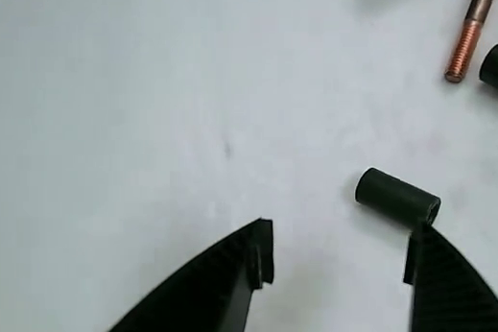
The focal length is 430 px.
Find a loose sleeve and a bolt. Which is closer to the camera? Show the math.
Loose sleeve: pixel (398, 198), depth ≈ 18.3 cm
Bolt: pixel (480, 12), depth ≈ 20.7 cm
Depths: 18.3 < 20.7
Closer to the camera: loose sleeve
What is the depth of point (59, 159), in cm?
29.5
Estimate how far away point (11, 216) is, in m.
0.293
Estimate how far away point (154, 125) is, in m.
0.272
